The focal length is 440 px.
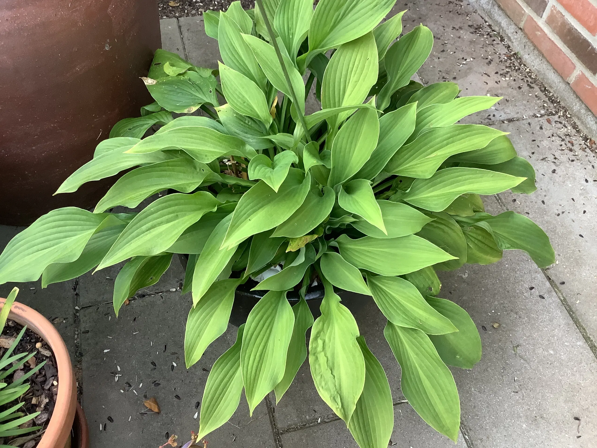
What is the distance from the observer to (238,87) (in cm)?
103

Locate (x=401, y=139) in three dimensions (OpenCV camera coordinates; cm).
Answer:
(23, -19, 97)

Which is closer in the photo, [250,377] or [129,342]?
[250,377]

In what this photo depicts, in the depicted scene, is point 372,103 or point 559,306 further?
point 559,306

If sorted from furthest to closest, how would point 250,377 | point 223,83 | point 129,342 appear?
point 129,342 → point 223,83 → point 250,377

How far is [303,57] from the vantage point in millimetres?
1080

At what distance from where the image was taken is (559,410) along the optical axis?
1.19 meters

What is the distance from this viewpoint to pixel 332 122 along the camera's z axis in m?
1.05

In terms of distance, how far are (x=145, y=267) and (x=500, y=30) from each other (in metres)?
1.98

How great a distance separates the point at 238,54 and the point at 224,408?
86 cm

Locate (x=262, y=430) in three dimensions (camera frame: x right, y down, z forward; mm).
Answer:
(-95, 541, 1151)

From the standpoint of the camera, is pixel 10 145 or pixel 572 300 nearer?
pixel 10 145

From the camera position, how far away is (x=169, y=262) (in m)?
1.04

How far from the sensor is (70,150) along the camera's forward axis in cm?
123

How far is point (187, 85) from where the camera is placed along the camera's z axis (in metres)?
1.21

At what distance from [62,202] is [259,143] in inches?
29.2

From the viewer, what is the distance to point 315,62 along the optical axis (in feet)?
3.96

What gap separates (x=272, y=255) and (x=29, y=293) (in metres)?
0.88

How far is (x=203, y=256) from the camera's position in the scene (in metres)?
0.89

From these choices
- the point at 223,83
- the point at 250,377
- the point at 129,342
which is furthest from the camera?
the point at 129,342

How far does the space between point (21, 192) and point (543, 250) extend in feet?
4.73

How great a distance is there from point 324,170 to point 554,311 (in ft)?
2.96

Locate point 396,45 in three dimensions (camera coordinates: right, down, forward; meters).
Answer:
(0.26, -0.47, 1.15)
